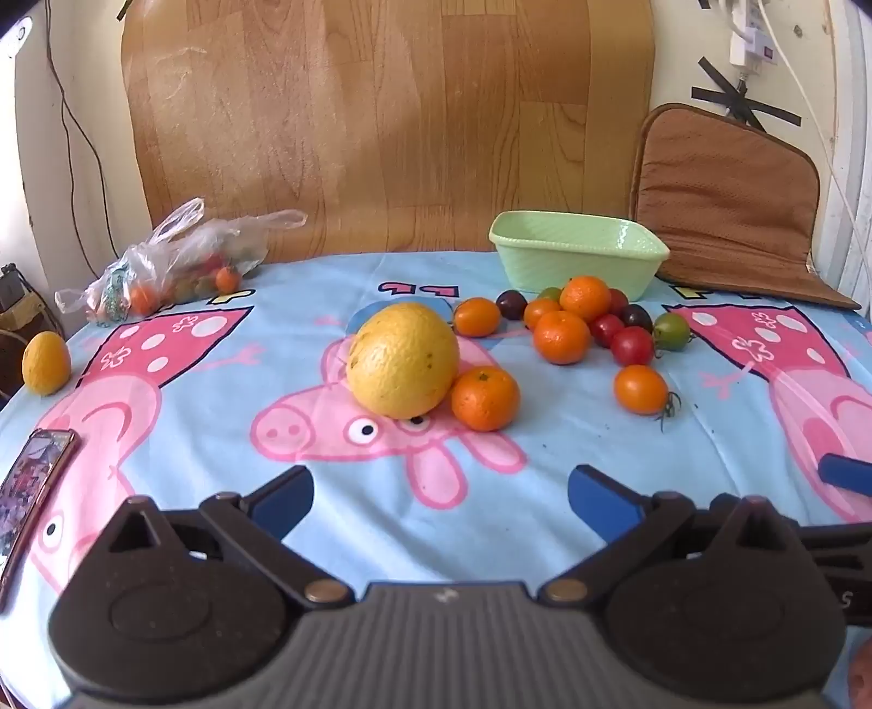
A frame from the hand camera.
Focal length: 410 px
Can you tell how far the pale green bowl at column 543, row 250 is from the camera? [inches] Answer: The pale green bowl at column 543, row 250 sits about 12.9 in away.
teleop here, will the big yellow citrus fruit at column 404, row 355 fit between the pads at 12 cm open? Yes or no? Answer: yes
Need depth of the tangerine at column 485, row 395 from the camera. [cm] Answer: 20.6 cm, roughly.
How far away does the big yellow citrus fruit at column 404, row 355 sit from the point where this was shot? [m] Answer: The depth is 0.197 m.
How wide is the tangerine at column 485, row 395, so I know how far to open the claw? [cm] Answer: The tangerine at column 485, row 395: about 3.6 cm.
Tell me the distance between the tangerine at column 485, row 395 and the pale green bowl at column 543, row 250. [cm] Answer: ~17.9 cm
